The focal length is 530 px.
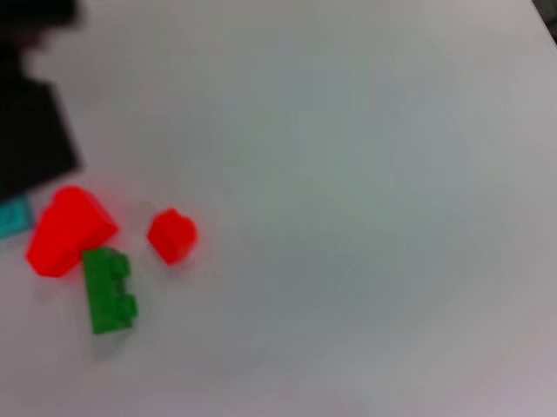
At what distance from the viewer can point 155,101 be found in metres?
0.222

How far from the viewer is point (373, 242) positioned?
20.7 centimetres

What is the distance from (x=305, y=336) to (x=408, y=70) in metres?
0.114

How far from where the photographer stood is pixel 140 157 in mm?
219

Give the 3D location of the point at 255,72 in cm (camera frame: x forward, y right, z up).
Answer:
(22.1, -0.7, 5.8)

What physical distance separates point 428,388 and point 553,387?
45 millimetres

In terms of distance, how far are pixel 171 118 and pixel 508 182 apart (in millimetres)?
137

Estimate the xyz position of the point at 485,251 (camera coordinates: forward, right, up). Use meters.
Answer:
(0.204, 0.081, -0.015)

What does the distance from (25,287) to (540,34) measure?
230mm

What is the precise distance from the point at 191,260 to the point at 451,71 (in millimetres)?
129

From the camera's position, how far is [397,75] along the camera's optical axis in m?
0.216

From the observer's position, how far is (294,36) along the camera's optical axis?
0.222m

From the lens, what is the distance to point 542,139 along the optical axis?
20.8cm

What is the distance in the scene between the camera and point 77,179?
0.220m

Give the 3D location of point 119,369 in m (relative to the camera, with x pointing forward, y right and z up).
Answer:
(0.207, -0.059, -0.061)

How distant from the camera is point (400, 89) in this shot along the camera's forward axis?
21.5 cm

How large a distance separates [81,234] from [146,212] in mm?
27

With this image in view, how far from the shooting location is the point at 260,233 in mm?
211
